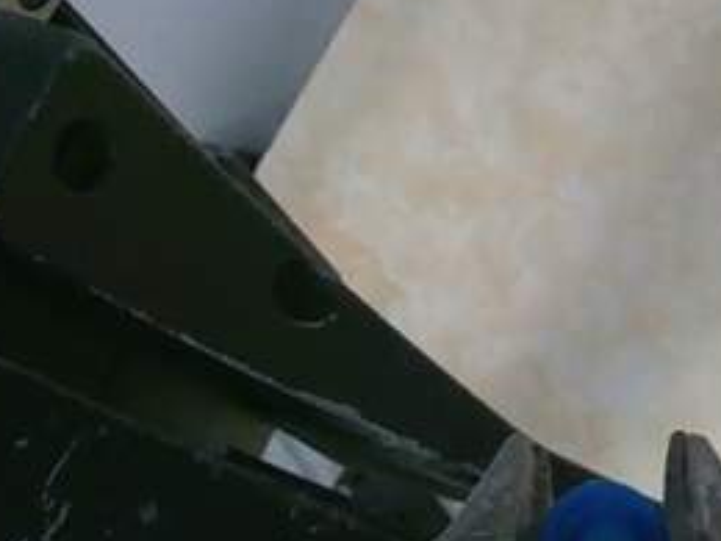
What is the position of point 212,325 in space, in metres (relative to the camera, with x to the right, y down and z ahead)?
(-0.016, 0.006, 0.142)

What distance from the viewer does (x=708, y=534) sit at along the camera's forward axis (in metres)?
0.103

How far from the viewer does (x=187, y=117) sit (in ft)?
2.226

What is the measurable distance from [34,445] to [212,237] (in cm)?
2.8

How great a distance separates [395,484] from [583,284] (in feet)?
1.140

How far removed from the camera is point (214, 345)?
5.65 inches

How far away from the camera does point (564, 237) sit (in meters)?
0.505

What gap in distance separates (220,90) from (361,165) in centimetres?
11.8

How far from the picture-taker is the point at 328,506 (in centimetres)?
15.3

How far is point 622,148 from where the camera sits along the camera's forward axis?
48.5 cm

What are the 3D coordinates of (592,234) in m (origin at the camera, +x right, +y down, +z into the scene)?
(0.097, -0.015, 0.494)

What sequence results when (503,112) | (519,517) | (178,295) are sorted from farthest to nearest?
(503,112) > (178,295) > (519,517)

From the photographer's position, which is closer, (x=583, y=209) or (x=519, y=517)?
(x=519, y=517)

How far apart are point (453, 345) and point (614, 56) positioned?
149mm

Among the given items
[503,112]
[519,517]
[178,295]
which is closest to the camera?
[519,517]

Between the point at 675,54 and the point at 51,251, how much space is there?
1.258 feet

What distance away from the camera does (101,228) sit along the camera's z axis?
0.434 ft

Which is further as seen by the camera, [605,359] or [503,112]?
[503,112]

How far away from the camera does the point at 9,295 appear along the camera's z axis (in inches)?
5.38

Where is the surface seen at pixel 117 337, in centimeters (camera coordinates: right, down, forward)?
(-2.6, 0.8, 14.3)

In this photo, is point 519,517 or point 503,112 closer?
point 519,517

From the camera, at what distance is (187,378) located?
0.148 metres
